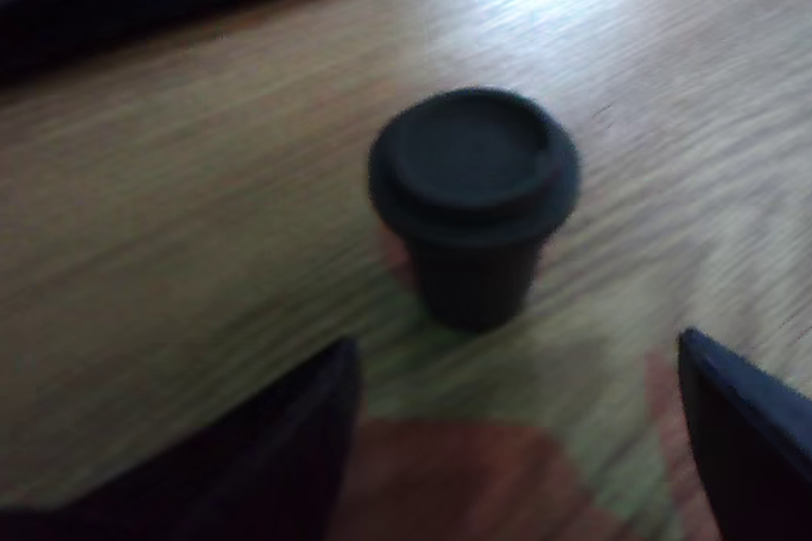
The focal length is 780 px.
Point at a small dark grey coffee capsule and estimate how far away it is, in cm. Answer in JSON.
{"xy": [474, 197], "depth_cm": 12.2}
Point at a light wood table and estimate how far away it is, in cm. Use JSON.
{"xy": [790, 75], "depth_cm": 21.0}
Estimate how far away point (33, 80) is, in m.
0.195
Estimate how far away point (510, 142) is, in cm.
13.2
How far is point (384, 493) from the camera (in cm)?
13.2
